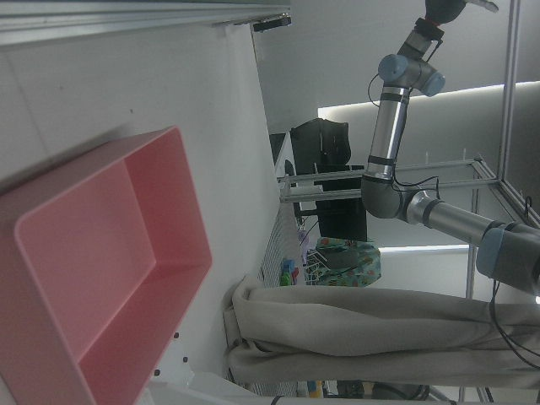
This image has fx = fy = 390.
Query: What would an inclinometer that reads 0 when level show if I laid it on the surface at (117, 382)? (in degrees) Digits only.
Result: 89
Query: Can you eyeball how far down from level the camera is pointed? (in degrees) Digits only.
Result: 13
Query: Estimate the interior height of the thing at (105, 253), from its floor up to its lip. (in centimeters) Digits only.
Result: 9.9
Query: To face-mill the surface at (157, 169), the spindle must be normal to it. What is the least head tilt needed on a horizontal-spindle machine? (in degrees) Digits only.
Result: 1
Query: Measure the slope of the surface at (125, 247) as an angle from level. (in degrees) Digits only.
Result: 0
